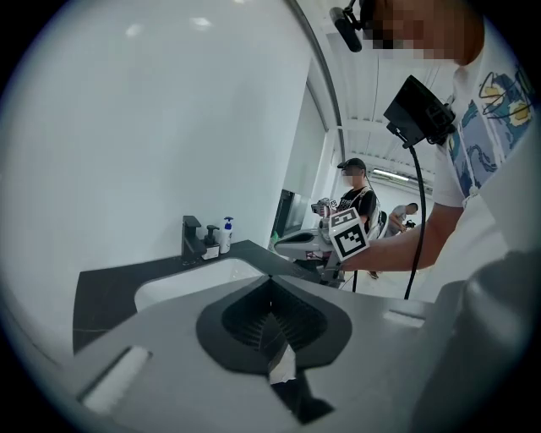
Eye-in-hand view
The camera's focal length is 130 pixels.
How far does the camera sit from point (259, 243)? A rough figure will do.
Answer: Looks like 90 centimetres.
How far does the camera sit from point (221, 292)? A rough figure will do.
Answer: Looks like 7 centimetres.
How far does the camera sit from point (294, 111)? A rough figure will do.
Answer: Looks like 77 centimetres.
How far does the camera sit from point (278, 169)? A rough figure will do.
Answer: Looks like 83 centimetres.
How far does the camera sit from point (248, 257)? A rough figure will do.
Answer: Looks like 59 centimetres.
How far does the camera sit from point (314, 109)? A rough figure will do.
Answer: Looks like 141 centimetres.
